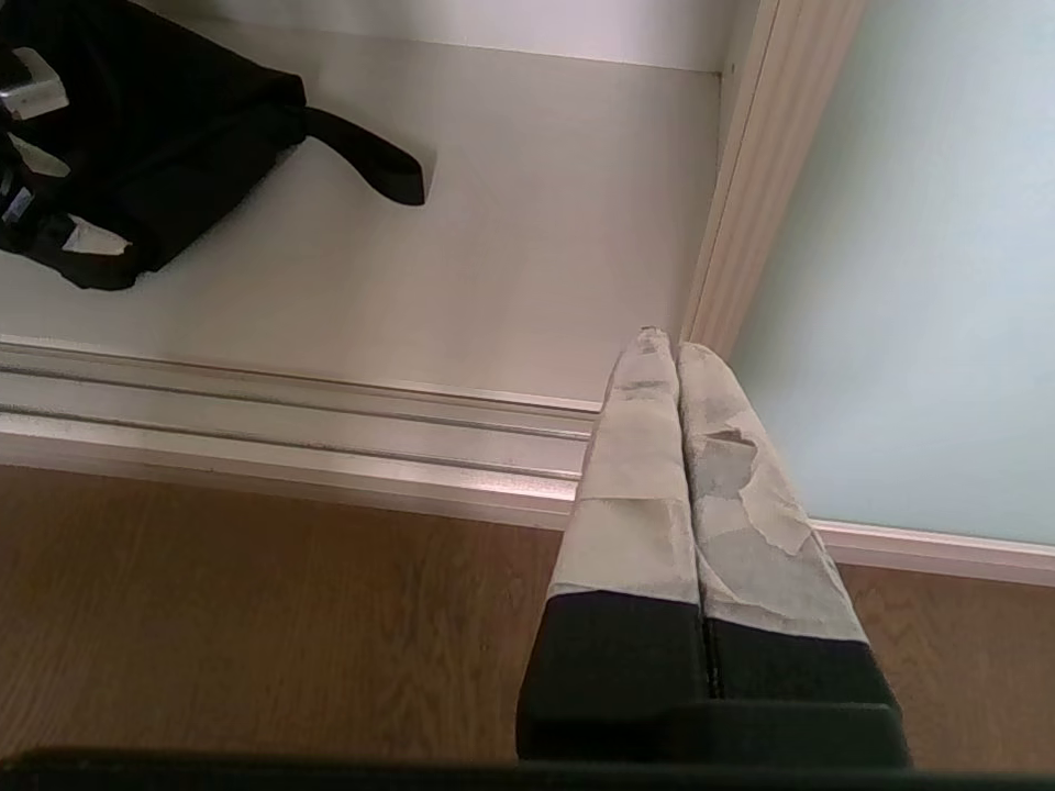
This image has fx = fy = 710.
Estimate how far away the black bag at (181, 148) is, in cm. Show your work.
Actual size: about 27.7 cm
Edge pixels: (116, 288), (228, 49)
Size in pixels = sqrt((228 - 116)^2 + (288 - 49)^2) = 264 px
Depth = focal length * actual size / size in pixels = 710 * 27.7 / 264 = 74.5 cm
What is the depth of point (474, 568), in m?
0.68
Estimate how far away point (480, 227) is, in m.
0.76
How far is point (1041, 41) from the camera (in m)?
0.20
